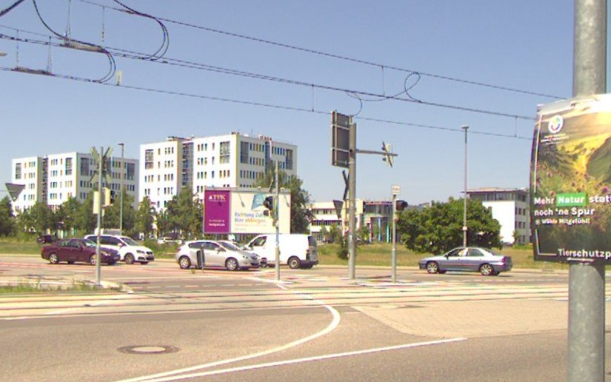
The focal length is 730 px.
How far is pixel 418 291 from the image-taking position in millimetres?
21496

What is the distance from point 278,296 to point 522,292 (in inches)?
288

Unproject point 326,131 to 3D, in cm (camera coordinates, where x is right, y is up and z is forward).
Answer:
(73, 228, 3003)

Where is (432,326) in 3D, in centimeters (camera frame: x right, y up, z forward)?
(198, -209, 1209)

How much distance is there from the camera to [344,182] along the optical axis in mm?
31040

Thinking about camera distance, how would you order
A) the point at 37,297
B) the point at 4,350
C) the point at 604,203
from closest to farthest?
the point at 604,203, the point at 4,350, the point at 37,297

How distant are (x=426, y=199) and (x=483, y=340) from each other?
56188 mm

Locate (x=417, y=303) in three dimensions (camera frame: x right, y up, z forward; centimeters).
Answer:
(242, -244, 1680)

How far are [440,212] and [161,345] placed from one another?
58.6 m

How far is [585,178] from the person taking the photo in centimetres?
400

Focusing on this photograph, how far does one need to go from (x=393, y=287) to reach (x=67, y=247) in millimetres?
22830

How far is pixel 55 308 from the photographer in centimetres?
1393

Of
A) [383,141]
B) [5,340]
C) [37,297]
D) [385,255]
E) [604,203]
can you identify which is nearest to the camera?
[604,203]

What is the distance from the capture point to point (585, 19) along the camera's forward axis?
409 cm

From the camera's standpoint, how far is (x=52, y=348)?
29.2 ft

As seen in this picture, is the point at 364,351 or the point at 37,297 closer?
the point at 364,351

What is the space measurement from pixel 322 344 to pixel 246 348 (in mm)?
1159

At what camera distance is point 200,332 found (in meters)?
10.8

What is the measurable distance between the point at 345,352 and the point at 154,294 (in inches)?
389

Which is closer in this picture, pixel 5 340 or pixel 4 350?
pixel 4 350

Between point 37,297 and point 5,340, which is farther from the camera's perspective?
point 37,297

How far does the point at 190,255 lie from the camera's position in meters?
36.7

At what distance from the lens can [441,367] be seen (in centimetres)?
825
